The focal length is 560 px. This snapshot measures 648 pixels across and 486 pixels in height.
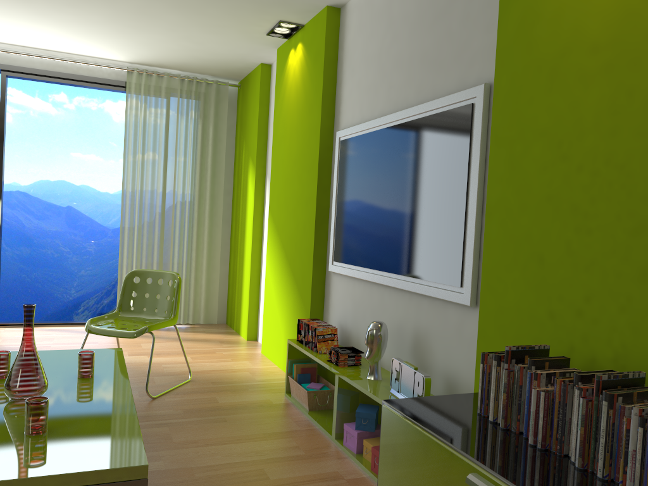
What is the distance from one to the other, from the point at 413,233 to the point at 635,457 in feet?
5.43

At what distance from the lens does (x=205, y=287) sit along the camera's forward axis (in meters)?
5.93

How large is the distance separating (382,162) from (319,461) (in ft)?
5.25

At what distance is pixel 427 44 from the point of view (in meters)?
2.81

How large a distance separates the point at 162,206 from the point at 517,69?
4.38m

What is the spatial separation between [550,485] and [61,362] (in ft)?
8.34

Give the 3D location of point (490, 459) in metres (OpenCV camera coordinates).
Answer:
(0.42, 0.55, 1.43)

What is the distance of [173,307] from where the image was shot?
12.7ft

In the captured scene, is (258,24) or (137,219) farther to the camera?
(137,219)

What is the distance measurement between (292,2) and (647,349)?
3148 millimetres

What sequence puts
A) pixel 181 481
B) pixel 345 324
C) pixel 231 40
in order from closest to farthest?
pixel 181 481, pixel 345 324, pixel 231 40

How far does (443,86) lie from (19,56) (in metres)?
4.45

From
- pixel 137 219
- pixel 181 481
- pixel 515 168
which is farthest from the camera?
pixel 137 219

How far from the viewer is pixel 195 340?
5248 mm

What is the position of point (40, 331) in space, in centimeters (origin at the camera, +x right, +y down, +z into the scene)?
(-266, 83, 525)

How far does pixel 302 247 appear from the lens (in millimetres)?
4067

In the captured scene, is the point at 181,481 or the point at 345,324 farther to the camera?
the point at 345,324

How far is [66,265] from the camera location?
36.8 ft

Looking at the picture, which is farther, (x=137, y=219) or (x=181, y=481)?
(x=137, y=219)

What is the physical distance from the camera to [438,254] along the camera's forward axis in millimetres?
2594

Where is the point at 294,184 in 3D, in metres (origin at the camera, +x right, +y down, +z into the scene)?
(-0.22, -0.45, 4.27)

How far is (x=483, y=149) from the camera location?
92.4 inches

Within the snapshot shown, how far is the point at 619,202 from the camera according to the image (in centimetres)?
164
